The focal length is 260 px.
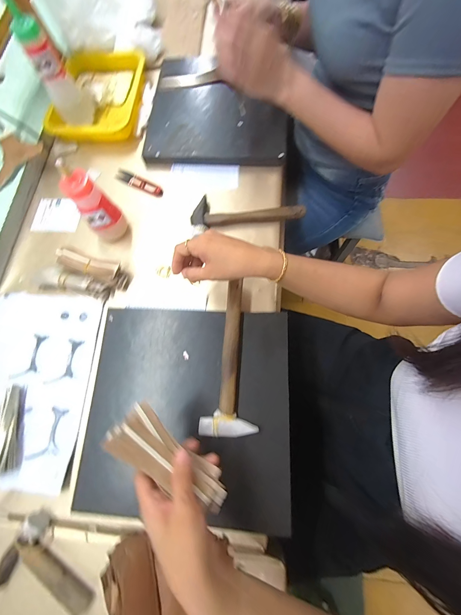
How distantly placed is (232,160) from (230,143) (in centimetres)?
3.8

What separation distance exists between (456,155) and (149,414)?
202.3cm

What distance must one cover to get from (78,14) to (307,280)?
0.839 m

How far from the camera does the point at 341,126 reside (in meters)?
0.419

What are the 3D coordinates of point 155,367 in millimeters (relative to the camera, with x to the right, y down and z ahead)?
(-119, 94, 403)

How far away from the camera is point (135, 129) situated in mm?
577

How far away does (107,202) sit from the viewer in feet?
1.455

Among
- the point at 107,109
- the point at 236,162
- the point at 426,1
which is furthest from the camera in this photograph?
the point at 107,109

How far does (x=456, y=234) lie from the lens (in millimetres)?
1221

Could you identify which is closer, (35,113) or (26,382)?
(26,382)

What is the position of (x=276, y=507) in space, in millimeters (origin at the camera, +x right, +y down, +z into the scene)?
(63, 270, 346)

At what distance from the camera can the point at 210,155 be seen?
53.2 cm

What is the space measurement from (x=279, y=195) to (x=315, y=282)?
244 millimetres

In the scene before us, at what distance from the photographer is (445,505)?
0.678 ft

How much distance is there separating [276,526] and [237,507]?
55mm

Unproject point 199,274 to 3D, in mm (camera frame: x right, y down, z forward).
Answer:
(-44, -46, 357)

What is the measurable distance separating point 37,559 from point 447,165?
7.125 ft

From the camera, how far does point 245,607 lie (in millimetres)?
238

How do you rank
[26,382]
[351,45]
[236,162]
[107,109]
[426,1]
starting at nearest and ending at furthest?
[426,1] → [351,45] → [26,382] → [236,162] → [107,109]

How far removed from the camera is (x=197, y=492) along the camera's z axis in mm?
278

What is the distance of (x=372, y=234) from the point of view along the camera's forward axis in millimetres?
713

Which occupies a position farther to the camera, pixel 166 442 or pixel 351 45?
pixel 351 45

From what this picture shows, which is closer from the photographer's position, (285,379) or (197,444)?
(197,444)
